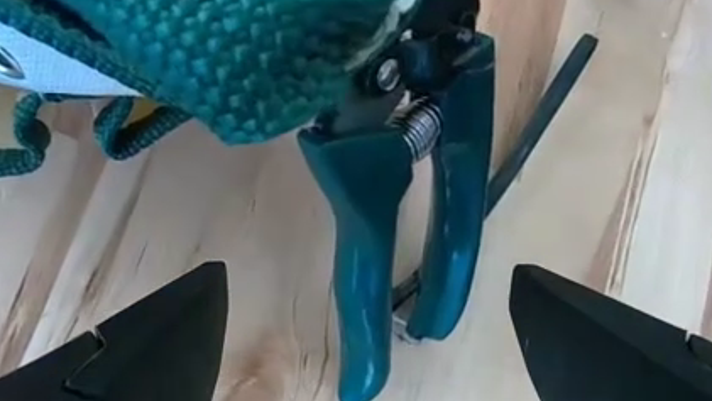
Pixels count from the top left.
point (596, 286) depth (from camera):
0.205 m
point (29, 17) depth (from camera):
0.070 m
point (4, 61) depth (from camera):
0.080 m
